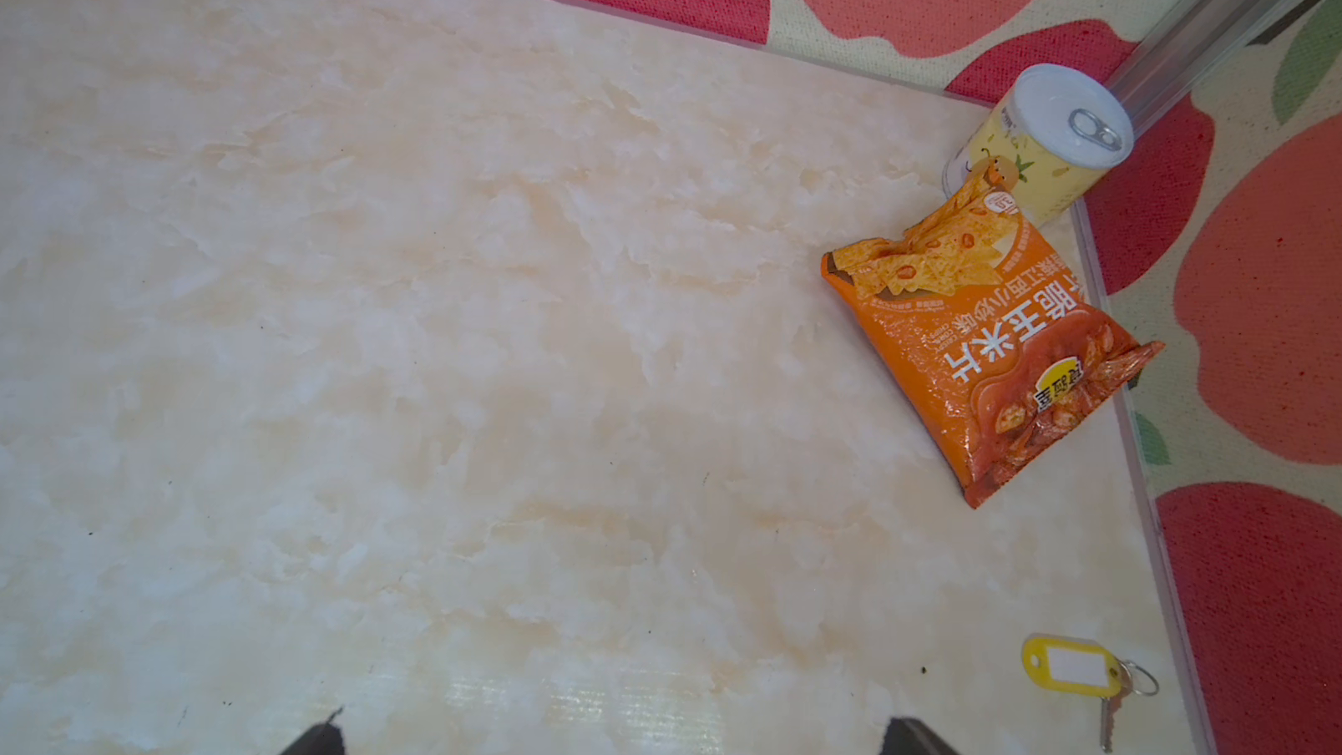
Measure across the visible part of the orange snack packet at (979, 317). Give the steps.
Actual size ≈ 13.4 cm
Edges: (908, 230), (1070, 429)
Apparent size = sqrt((1070 - 908)^2 + (429 - 230)^2) = 257 px
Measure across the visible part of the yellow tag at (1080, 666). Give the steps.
Actual size ≈ 5.0 cm
Edges: (1022, 658), (1121, 673)
Apparent size = sqrt((1121 - 1022)^2 + (673 - 658)^2) = 100 px
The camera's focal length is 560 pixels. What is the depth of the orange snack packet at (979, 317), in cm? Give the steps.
Depth = focal length * actual size / apparent size = 560 * 13.4 / 257 = 29.2 cm
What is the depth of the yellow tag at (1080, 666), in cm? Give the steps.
Depth = focal length * actual size / apparent size = 560 * 5.0 / 100 = 28.0 cm
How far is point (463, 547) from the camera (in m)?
0.25
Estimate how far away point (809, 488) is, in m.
0.29
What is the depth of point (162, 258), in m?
0.28
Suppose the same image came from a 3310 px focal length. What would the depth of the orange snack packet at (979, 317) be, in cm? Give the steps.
Depth = focal length * actual size / apparent size = 3310 * 13.4 / 257 = 172.6 cm
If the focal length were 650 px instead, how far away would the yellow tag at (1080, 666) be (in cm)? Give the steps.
Depth = focal length * actual size / apparent size = 650 * 5.0 / 100 = 32.5 cm
